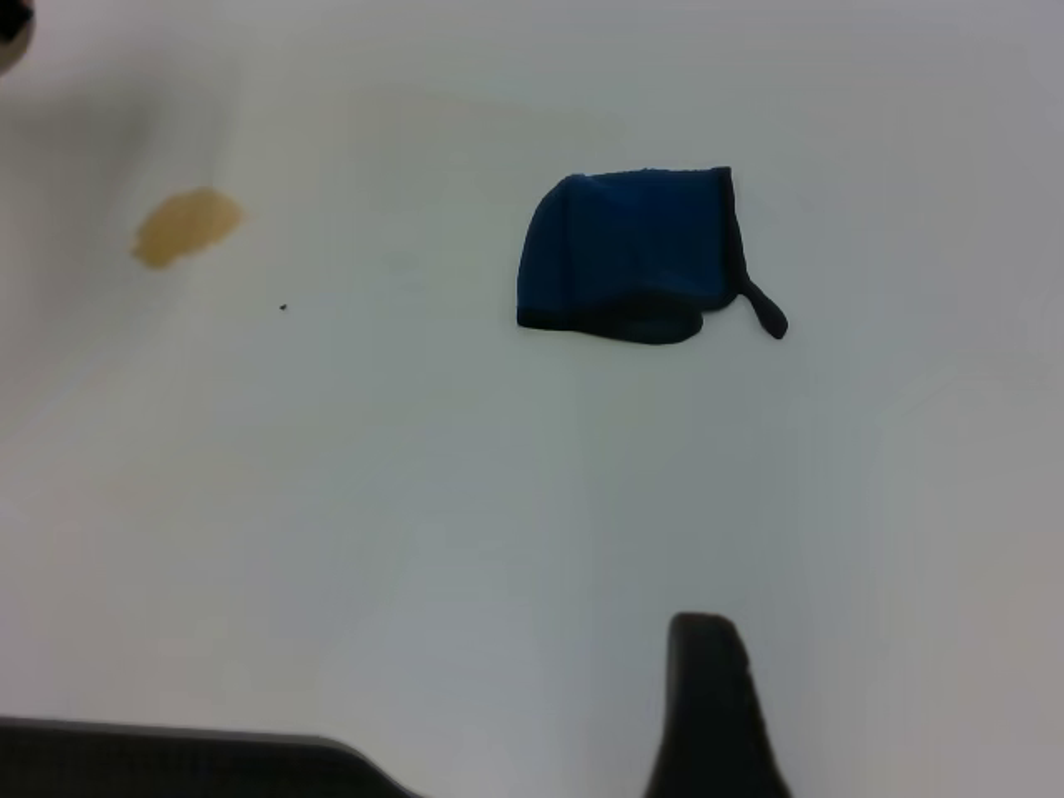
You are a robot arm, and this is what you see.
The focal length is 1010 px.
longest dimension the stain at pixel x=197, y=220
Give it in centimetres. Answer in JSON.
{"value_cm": 6.8}
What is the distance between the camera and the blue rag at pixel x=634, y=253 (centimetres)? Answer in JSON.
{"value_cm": 60.7}
